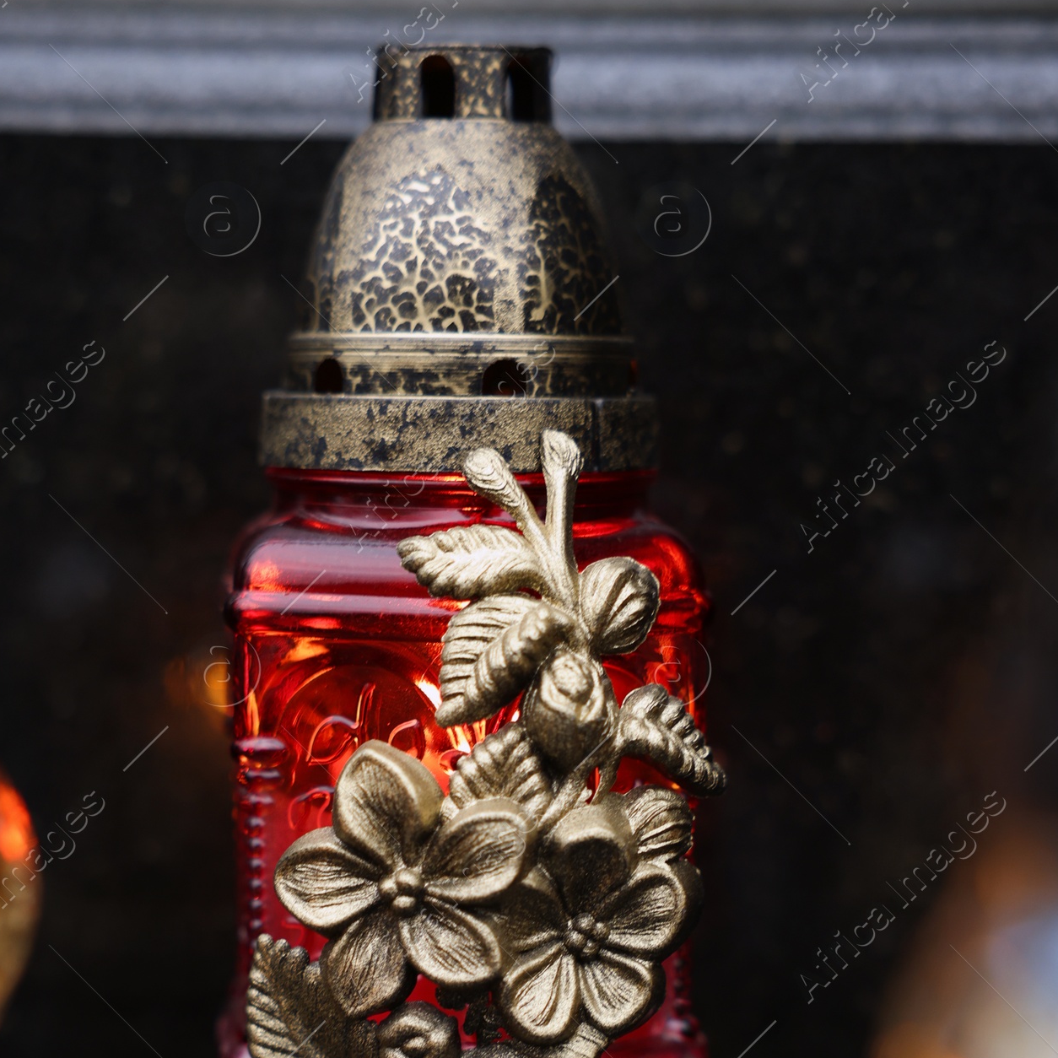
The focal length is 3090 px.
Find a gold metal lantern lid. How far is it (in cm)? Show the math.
Position in the image: (460, 284)
Edge pixels: (448, 466), (476, 45)
Size in the image = √((476 - 448)² + (466 - 45)²) = 422 px
Physical size ≈ 8.0 cm
Distance from the camera = focal length × physical size / size in the image = 3090 × 8.0 / 422 = 58.6 cm
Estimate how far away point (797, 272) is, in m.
0.672
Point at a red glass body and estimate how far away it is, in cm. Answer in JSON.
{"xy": [385, 677], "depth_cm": 60.0}
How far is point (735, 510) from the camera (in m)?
0.681
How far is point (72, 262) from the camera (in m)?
0.685
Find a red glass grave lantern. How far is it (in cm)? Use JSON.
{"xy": [391, 436], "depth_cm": 58.5}
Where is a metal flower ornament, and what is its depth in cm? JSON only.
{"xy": [486, 887], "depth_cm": 56.9}
